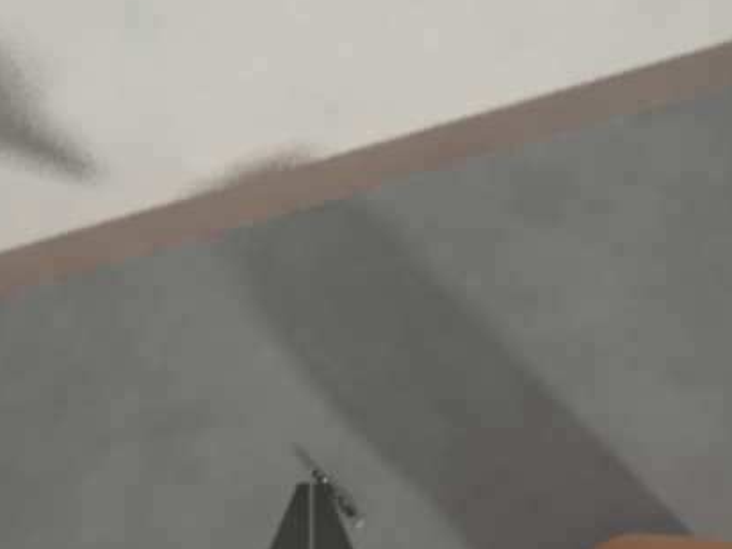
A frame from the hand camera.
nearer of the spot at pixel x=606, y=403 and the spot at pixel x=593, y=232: The spot at pixel x=606, y=403
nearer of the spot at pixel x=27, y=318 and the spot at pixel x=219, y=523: The spot at pixel x=219, y=523
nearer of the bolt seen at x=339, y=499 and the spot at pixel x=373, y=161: The bolt seen at x=339, y=499
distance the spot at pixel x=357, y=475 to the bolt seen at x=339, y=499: 16 mm
